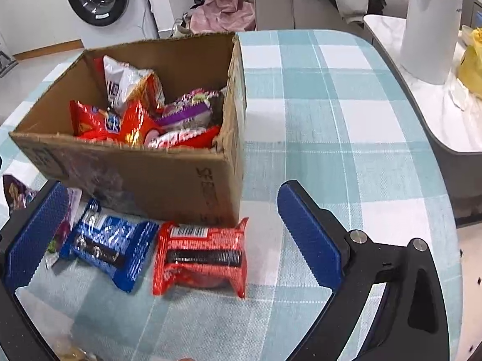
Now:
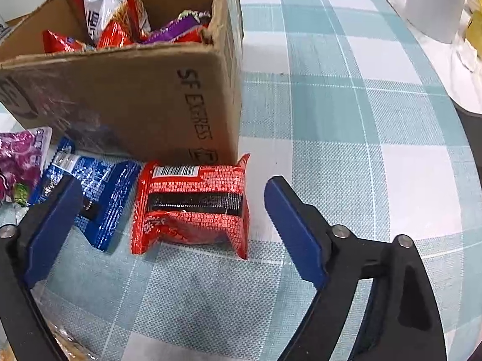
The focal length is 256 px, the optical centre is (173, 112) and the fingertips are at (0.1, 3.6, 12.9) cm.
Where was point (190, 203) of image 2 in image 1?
[201, 258]
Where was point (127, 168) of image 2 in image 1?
[147, 226]
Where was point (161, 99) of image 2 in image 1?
[180, 182]
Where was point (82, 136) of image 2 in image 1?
[108, 198]
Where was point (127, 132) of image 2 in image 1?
[147, 199]
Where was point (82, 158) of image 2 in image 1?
[110, 218]
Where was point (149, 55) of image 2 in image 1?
[175, 157]
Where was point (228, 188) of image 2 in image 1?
[230, 246]
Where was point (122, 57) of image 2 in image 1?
[152, 156]
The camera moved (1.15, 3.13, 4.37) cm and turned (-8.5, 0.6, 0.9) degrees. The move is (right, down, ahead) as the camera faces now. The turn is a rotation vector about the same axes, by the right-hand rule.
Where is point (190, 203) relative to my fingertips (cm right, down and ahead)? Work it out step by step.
In image 1: (201, 258)
Lens distortion: too large to triangulate
Estimated depth ≈ 15.0 cm
Right of the camera ≈ 1.1 cm
Down from the camera ≈ 5.6 cm
From the fingertips = (right, down, depth) - fingertips = (1.1, 5.6, 15.0) - (0.1, 3.6, 12.9) = (1.0, 2.0, 2.1) cm
Between the fingers? no
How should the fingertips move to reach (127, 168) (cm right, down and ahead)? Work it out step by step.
In image 1: (147, 226)
Lens distortion: small
Without the rotation = (147, 226) rotated by (8.5, -0.6, -0.9) degrees = (147, 183)
Shift in x = 147 - 127 = 20 px
Pixels from centre = 147 - 173 = -26 px
Depth = (focal length · move right - pixels from centre · move ahead) / shift = (256 · 1.15 - (-26) · 4.37) / 20 = (294.4 - (-113.62)) / 20 = 408.02 / 20 = 20.4 cm
Right of the camera = (x - centre x) · depth / focal length = (127 - 173) · 20.4 / 256 = -3.7 cm
Down from the camera = (y - centre y) · depth / focal length = (168 - 112) · 20.4 / 256 = 4.5 cm
From the fingertips = (right, down, depth) - fingertips = (-3.7, 4.5, 20.4) - (0.1, 3.6, 12.9) = (-3.8, 0.9, 7.5) cm
Between the fingers? no
